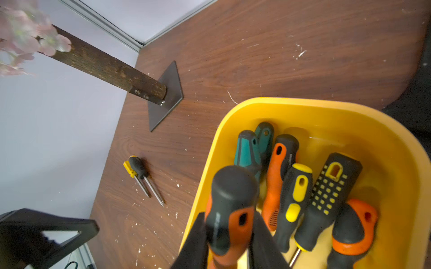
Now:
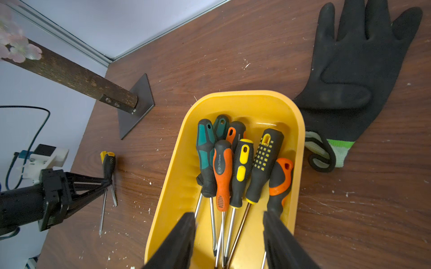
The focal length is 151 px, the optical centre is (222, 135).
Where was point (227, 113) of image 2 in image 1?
[273, 120]
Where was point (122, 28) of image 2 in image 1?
[151, 9]
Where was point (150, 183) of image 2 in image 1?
[178, 185]
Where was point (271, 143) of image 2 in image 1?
[342, 178]
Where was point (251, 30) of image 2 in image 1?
[311, 2]
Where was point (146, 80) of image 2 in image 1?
[175, 68]
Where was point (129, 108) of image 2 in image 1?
[157, 100]
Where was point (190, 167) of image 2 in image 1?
hidden
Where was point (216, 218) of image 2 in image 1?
hidden
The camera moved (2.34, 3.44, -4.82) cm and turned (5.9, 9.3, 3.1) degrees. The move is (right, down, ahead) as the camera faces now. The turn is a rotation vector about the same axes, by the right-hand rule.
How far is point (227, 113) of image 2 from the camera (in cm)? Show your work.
Match in image 1: (273, 120)
Lens distortion: small
Corrected for the turn = (273, 120) rotated by (-5.9, -9.3, -3.1) degrees = (246, 134)
Disparity in y = 134 - 113 = 21 px
Pixels from centre = 134 - 135 = -1 px
Depth = (focal length * move down - pixels from centre * move ahead) / disparity = (151 * 3.44 - (-1) * (-4.82)) / 21 = (519.44 - 4.82) / 21 = 514.62 / 21 = 24.5 cm
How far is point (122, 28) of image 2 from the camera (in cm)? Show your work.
Match in image 1: (151, 9)
Lens distortion: small, but non-square pixels can throw off triangulation
Depth by eye: about 52.1 cm
